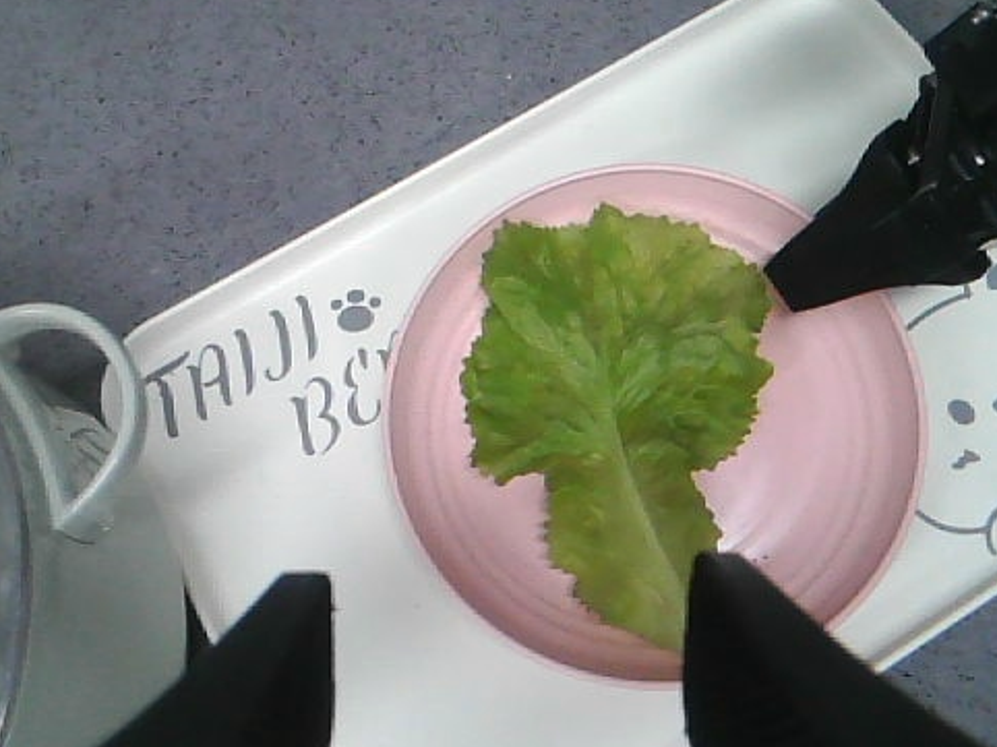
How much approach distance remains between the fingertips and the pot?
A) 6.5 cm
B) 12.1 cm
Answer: B) 12.1 cm
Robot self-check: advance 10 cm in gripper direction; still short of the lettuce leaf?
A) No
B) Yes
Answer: B) Yes
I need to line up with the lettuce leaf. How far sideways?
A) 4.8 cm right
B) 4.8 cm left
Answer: A) 4.8 cm right
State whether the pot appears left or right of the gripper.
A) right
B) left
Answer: B) left
